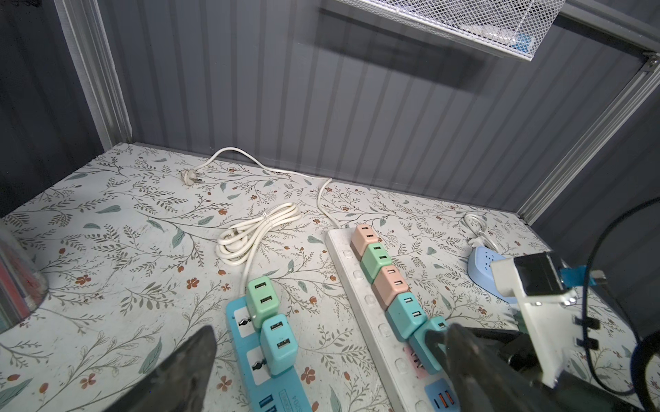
**Question:** Pixel (505,332) and pixel (296,365): which is further from the camera?
**Answer:** pixel (296,365)

**Question:** Pixel (332,246) and the plug located at (427,357): which is further from the camera?
**Answer:** pixel (332,246)

**Question:** The blue power strip located at (282,389) and pixel (232,239): which is further from the camera?
**Answer:** pixel (232,239)

**Question:** Pixel (577,78) and pixel (231,353): which is further from the camera?
**Answer:** pixel (577,78)

**Question:** I want to know how far pixel (530,126) is from the camera. Measure in mm. Digits only.
**Answer:** 616

